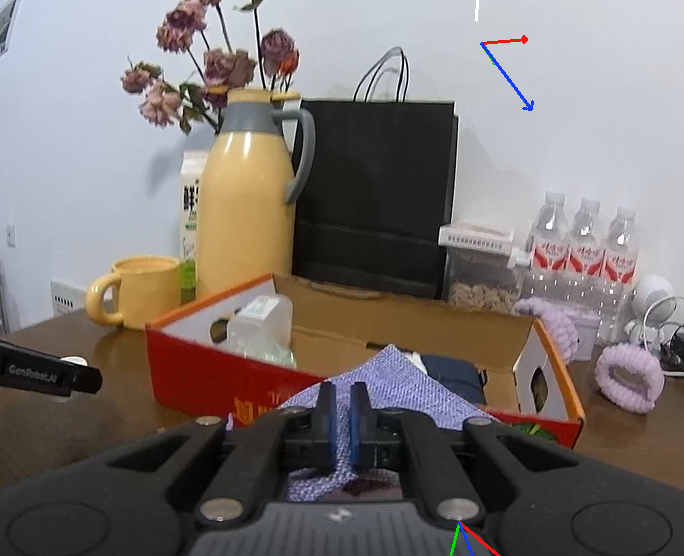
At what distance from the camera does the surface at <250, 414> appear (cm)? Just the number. 27.8
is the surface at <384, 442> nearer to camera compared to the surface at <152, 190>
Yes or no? Yes
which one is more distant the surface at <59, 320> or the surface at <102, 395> surface at <59, 320>
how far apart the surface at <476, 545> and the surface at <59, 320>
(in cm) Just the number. 58.3
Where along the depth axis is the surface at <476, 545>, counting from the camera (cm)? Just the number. 4.5
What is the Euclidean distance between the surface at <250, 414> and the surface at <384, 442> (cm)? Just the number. 21.3
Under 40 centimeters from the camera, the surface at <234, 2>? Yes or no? No
